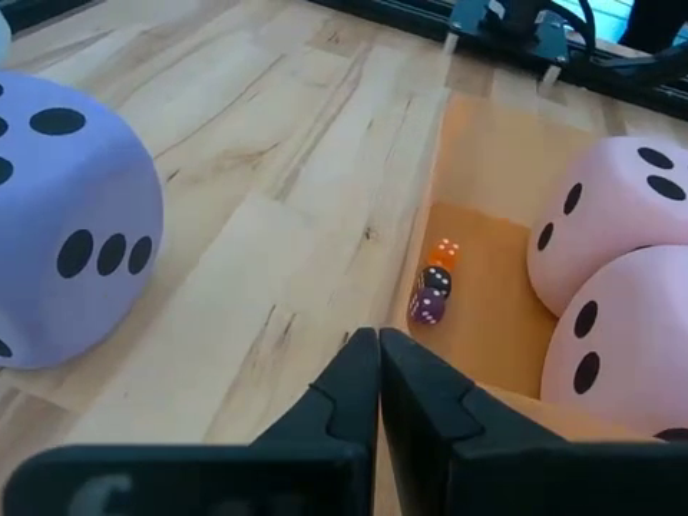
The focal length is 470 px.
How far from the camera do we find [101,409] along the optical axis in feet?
0.566

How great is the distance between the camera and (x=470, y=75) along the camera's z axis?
1.473ft

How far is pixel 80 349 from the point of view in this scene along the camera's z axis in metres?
0.174

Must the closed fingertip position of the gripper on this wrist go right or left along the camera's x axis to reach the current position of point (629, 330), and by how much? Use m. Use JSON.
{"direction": "right", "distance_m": 0.089}

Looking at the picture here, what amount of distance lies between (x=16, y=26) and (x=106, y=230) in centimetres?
29.5

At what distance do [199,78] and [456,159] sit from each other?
20.6cm

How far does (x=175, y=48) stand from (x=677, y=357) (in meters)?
0.390

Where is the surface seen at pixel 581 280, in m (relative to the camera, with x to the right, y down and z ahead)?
(0.110, 0.010, 0.215)

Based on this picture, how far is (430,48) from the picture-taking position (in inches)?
18.79

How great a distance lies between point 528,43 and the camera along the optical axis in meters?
0.472

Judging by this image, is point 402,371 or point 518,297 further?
point 518,297

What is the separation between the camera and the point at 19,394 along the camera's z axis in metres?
0.170

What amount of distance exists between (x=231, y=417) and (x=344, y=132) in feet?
0.732

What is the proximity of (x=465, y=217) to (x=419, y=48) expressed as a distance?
0.846 ft

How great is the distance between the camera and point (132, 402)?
6.95 inches

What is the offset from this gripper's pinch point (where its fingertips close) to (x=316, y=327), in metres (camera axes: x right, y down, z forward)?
(-0.022, 0.012, 0.108)

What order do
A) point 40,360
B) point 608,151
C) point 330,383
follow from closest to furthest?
point 330,383
point 40,360
point 608,151

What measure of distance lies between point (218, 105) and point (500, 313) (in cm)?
23.6

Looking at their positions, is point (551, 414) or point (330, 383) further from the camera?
point (551, 414)

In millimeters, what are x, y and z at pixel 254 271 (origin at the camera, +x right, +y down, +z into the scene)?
(-45, 7, 233)

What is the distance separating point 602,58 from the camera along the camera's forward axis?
0.504 m

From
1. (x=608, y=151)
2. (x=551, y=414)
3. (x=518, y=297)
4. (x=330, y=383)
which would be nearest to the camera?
(x=330, y=383)

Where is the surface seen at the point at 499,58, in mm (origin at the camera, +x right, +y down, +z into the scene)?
(160, -207, 481)

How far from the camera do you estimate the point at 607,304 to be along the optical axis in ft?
0.591

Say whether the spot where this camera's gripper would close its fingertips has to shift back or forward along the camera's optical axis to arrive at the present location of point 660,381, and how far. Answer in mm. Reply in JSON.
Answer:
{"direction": "forward", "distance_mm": 33}

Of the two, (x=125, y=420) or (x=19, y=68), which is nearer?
(x=125, y=420)

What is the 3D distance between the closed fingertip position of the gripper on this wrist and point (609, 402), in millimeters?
95
